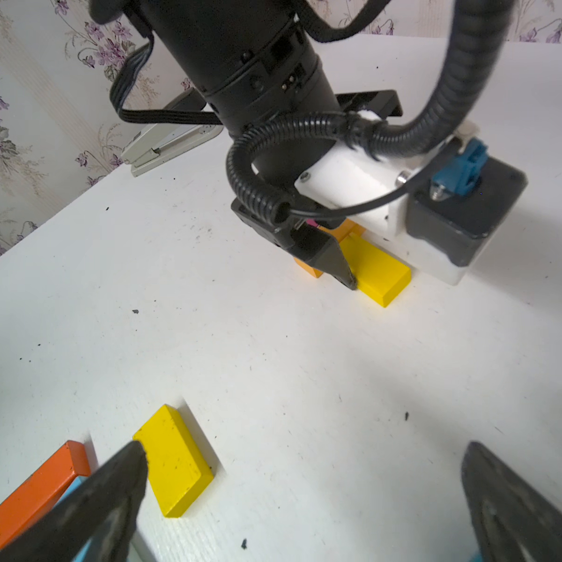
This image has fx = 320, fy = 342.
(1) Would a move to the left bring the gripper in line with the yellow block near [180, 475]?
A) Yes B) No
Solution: A) Yes
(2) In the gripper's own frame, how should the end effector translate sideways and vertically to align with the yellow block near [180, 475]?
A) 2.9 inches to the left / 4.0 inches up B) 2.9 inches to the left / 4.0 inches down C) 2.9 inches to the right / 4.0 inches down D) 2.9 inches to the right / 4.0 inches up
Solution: B) 2.9 inches to the left / 4.0 inches down
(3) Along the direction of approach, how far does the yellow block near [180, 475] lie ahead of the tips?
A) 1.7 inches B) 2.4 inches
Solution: B) 2.4 inches
